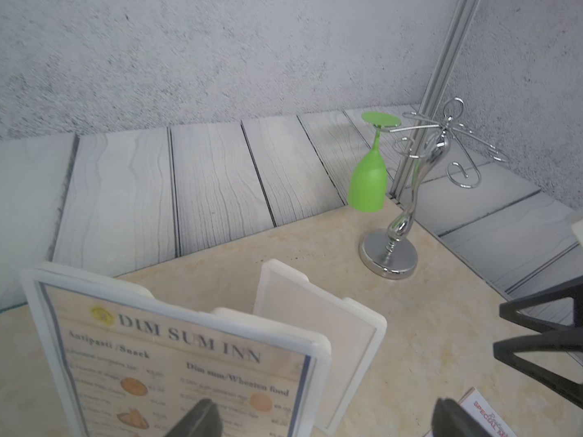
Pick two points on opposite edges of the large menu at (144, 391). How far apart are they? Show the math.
True size ≈ 21.7 cm
Opposite edges: (49, 367), (309, 435)
Apparent size = √((309 - 49)² + (435 - 367)²) = 269 px
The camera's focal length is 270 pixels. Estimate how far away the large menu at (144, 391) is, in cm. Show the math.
Depth = focal length · true size / apparent size = 270 · 21.7 / 269 = 21.8 cm
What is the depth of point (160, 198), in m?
0.500
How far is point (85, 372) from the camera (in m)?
0.219
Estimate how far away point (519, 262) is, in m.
0.678
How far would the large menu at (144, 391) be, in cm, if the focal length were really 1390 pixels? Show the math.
Depth = focal length · true size / apparent size = 1390 · 21.7 / 269 = 112.1 cm
